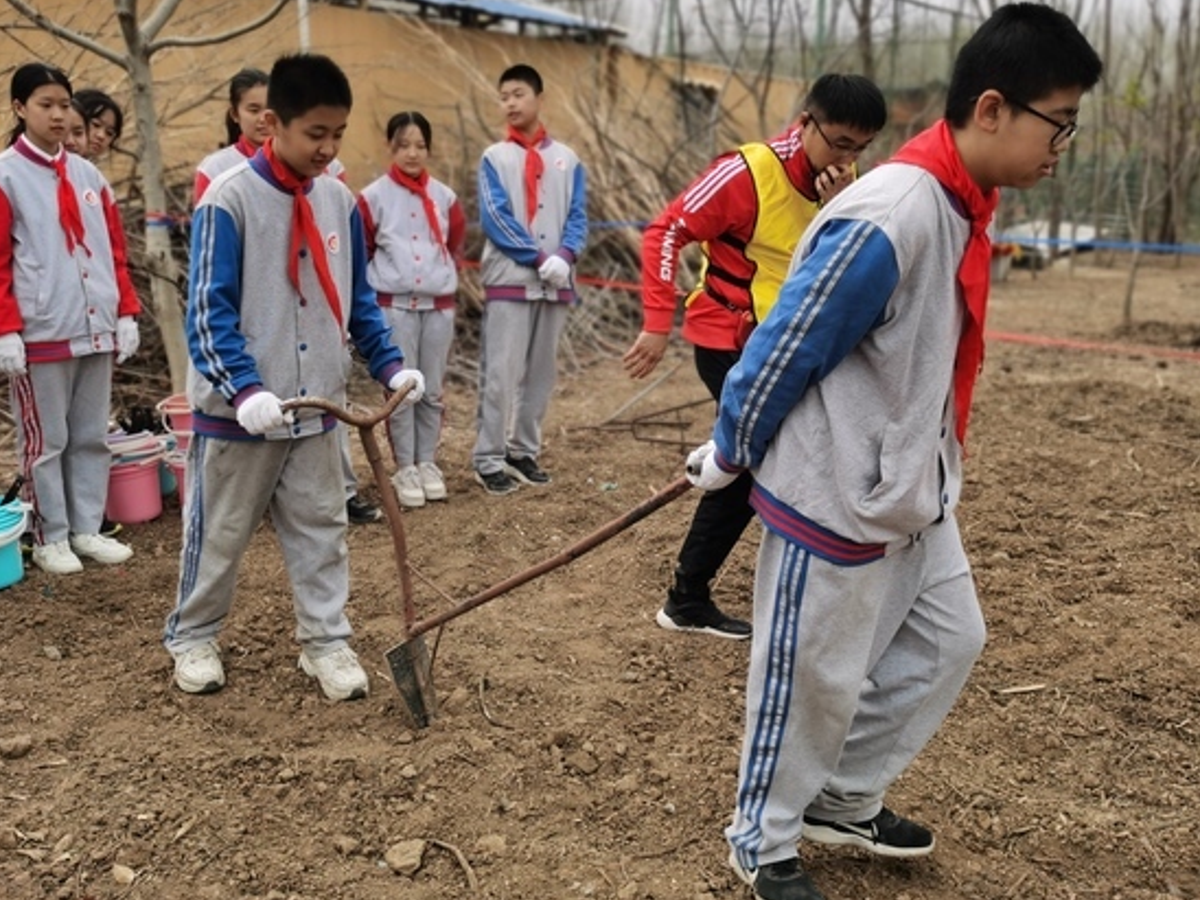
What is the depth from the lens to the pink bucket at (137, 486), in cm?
454.3
